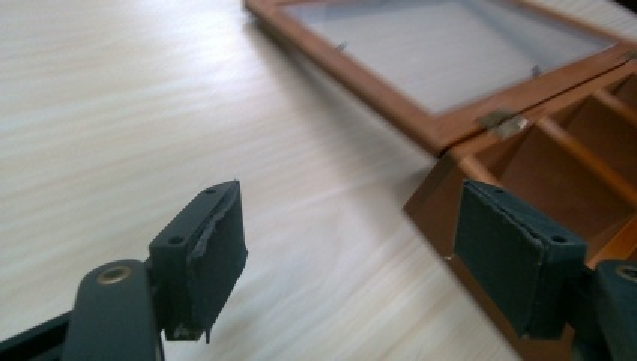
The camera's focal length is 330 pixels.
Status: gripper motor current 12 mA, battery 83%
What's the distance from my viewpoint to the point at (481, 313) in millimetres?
151mm
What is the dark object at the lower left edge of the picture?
It is one of the gripper's fingers.
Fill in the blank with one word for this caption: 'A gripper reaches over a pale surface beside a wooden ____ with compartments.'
Box
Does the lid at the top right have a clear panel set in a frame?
Yes, it does.
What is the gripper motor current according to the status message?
12 mA
